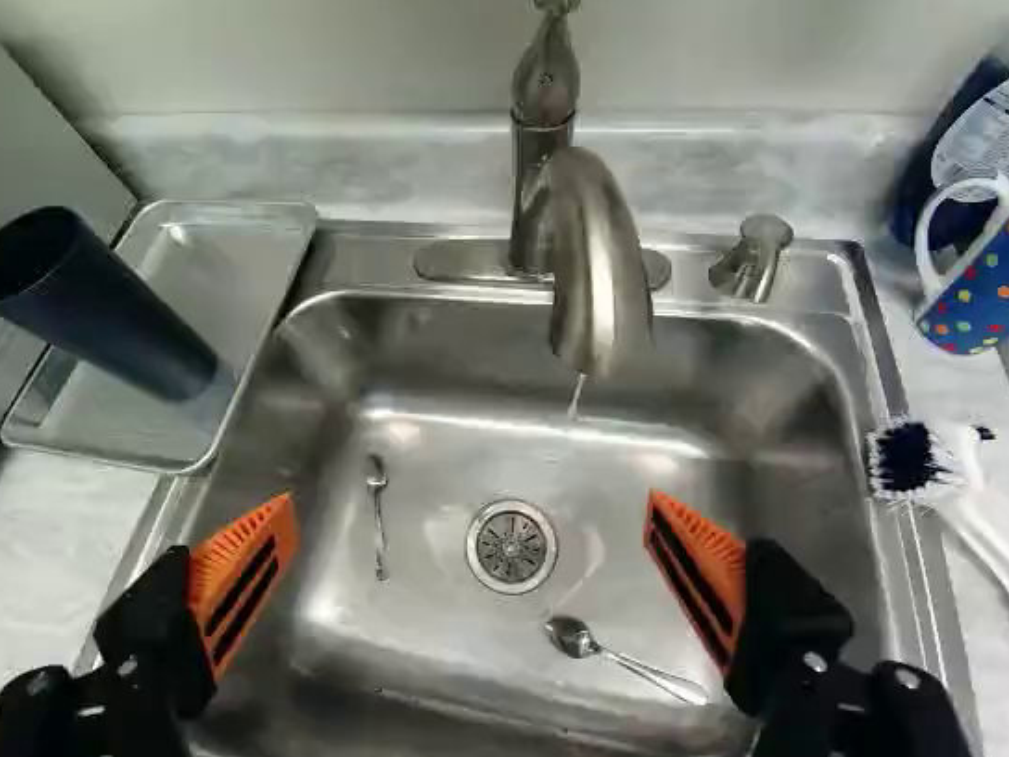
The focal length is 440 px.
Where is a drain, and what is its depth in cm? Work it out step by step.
Pixel: (512, 537)
Endpoints: (511, 500), (511, 592)
Size in pixels = 592 - 500 = 92 px
Actual size ≈ 11.0 cm
Distance = focal length × actual size / size in pixels = 440 × 11.0 / 92 = 52.6 cm
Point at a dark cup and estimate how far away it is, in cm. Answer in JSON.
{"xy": [63, 268], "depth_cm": 28.9}
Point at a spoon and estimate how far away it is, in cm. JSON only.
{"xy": [570, 633], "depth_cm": 49.4}
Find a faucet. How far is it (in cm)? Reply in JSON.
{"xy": [574, 234], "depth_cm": 21.8}
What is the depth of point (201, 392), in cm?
43.6
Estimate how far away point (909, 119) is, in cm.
37.2
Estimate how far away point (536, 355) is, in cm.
51.0
